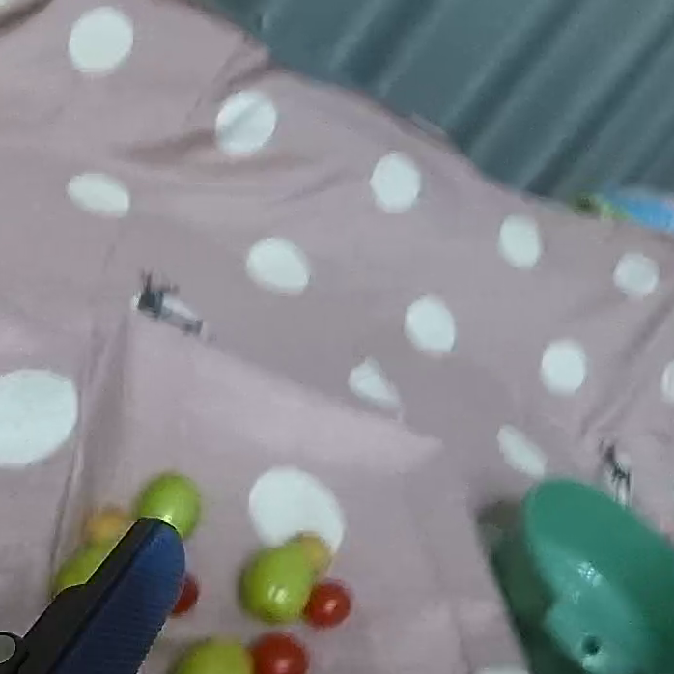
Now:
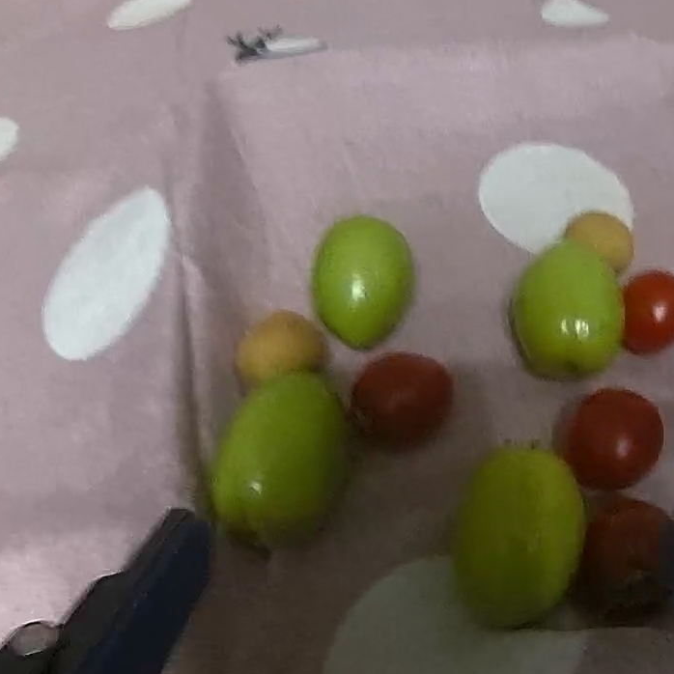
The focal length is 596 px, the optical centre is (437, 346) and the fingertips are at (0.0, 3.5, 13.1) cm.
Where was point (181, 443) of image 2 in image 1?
[46, 552]
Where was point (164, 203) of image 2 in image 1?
[76, 399]
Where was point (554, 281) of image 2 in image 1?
[274, 565]
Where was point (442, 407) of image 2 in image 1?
[190, 603]
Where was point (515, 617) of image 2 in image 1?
out of view
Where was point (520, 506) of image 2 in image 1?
[221, 669]
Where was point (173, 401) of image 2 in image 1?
[50, 526]
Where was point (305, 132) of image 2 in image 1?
[166, 392]
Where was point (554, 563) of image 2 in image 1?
out of view
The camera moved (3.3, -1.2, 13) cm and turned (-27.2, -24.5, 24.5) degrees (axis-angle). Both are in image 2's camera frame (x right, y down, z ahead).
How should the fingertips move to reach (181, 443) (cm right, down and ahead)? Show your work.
In image 1: (46, 552)
Lens distortion: too large to triangulate
Depth by eye ≈ 14.6 cm
Right of the camera ≈ -6.8 cm
Down from the camera ≈ 2.6 cm
Offset = (right, down, depth) - fingertips = (-6.8, 2.6, 14.6) - (0.0, 3.5, 13.1) = (-6.8, -0.9, 1.5) cm
Between the fingers? no
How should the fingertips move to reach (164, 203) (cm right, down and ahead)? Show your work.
In image 1: (76, 399)
Lens distortion: too large to triangulate
Depth by eye ≈ 19.6 cm
Right of the camera ≈ -9.9 cm
Down from the camera ≈ -5.2 cm
Offset = (right, down, depth) - fingertips = (-9.9, -5.2, 19.6) - (0.0, 3.5, 13.1) = (-9.9, -8.7, 6.5) cm
Between the fingers? no
